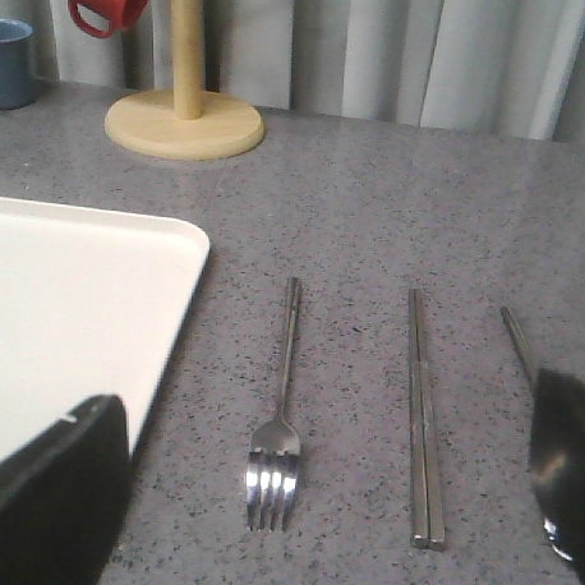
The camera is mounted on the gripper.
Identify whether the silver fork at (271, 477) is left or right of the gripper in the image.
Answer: left
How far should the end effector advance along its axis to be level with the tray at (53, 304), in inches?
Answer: 9.8
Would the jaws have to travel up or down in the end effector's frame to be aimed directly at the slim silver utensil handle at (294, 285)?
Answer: down
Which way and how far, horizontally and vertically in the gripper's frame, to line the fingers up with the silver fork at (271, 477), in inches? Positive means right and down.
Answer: (-1.1, 4.9)
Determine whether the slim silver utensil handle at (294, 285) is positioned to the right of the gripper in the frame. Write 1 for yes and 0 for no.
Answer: 0
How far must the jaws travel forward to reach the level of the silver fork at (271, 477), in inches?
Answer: 5.6
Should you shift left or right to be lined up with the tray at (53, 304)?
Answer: left
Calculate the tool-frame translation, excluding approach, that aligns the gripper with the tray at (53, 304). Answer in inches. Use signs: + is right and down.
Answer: (-6.6, 3.4)
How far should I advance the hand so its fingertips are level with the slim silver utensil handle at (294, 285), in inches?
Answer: 11.5
